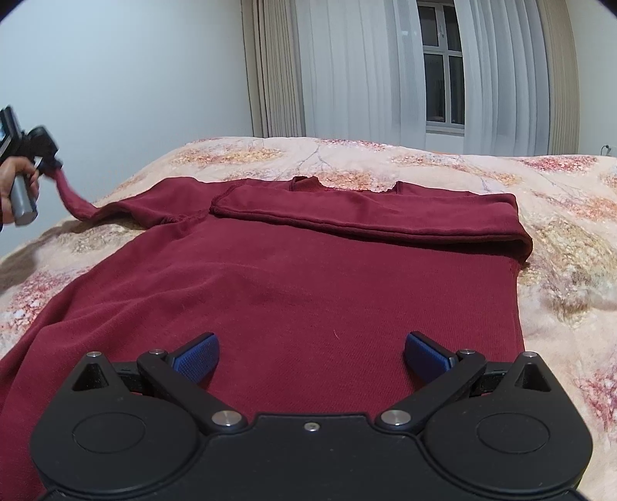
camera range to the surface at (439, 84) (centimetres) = 252.9
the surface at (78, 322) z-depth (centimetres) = 16.2
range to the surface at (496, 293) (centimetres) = 18.2
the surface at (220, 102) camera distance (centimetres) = 209.2
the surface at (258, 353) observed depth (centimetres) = 15.6
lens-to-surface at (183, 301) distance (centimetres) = 19.0
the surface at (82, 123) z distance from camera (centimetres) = 102.8
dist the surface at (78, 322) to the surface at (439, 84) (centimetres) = 351.3
